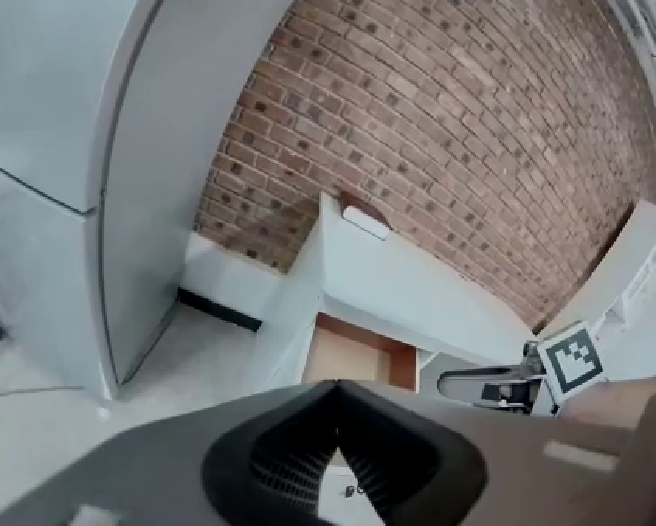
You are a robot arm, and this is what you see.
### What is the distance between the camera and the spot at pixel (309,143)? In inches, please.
30.0in

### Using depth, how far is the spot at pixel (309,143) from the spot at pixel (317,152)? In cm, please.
4.2cm

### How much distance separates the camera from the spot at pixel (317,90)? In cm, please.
67.5cm

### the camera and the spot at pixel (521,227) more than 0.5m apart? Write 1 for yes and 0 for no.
1

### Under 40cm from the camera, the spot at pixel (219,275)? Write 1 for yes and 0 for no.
0

